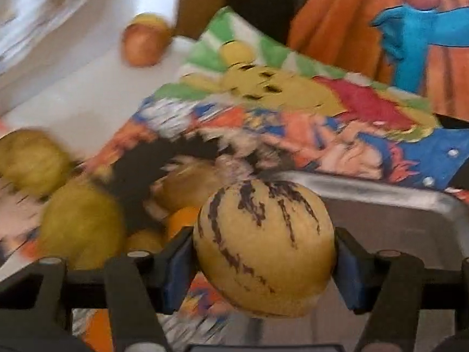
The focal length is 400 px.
Operator: If the robot pushed the striped pale melon sideways toward the yellow fruit at x=83, y=230, would it push to the right or left, as seen by the camera?
Robot: Left
Operator: To move the yellow fruit at x=83, y=230 onto the spot of the striped pale melon by the shortest path, which way does it go in the image, right or left?
Robot: Right
Operator: Suppose a depth sensor's output is colored so far things are bright and near things are dark. Which of the striped pale melon or the yellow fruit at x=83, y=230 shows up darker?
Robot: The striped pale melon
